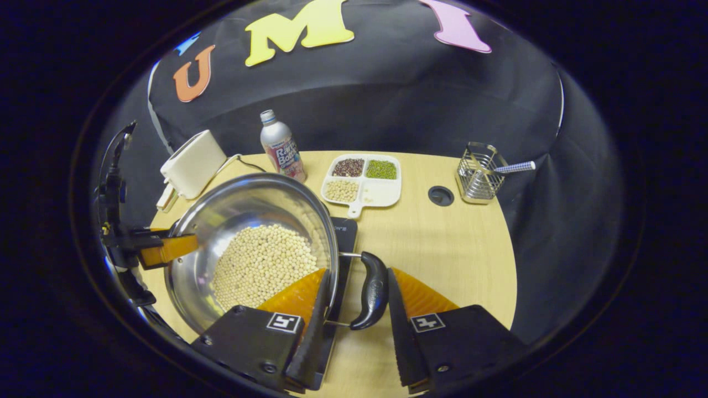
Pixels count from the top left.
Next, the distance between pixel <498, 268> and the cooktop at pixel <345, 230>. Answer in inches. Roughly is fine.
10 in
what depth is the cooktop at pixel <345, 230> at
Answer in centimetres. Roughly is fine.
24 cm
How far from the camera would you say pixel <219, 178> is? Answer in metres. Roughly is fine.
0.46 m
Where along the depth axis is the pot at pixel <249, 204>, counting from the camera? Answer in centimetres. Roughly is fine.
22 cm
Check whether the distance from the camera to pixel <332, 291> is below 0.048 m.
nope
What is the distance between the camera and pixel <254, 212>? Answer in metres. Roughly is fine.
0.23 m
